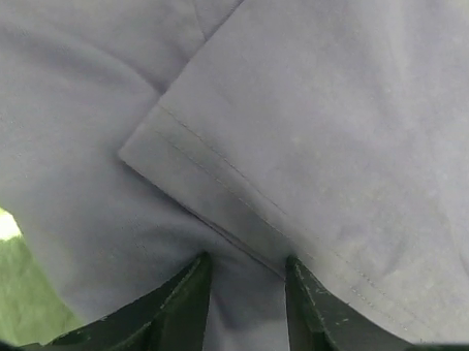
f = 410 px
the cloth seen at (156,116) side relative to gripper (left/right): left
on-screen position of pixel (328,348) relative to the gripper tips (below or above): below
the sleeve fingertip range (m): 0.067
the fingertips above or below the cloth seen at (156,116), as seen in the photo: below
